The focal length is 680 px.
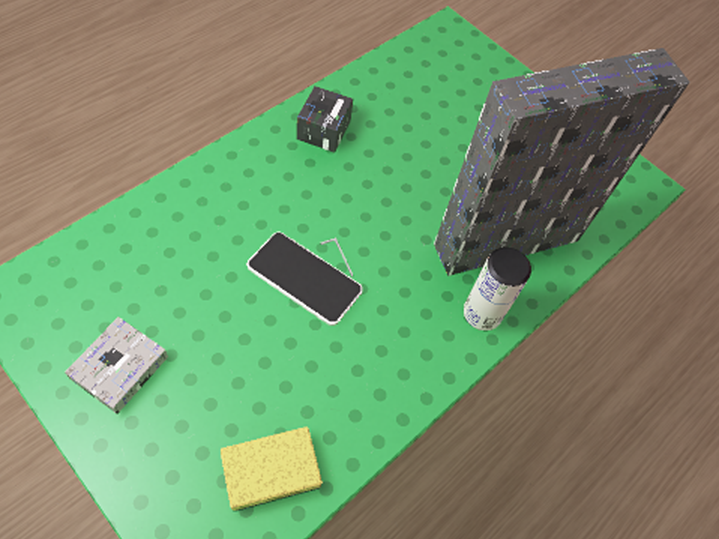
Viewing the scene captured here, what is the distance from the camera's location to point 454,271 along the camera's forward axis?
0.939m

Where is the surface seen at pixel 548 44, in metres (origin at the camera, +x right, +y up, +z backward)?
(0.601, 0.716, -2.166)

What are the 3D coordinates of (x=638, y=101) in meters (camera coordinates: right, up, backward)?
(0.294, 0.177, -0.719)

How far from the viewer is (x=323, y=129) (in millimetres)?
1000

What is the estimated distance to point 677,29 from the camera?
7.420ft

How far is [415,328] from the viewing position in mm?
905

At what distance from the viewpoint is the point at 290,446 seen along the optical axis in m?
0.789

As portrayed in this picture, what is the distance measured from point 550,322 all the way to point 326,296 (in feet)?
3.037

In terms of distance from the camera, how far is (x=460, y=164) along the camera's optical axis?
104.8 centimetres

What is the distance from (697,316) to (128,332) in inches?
56.46

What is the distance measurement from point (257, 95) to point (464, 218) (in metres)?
1.255

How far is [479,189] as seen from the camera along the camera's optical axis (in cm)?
78.5

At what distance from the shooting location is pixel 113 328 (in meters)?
0.837

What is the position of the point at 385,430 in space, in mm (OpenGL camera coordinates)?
(31, -194, -834)

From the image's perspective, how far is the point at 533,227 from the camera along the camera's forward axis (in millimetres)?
904

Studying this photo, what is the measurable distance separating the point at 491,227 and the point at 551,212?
0.284 feet

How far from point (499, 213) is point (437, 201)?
0.607 feet
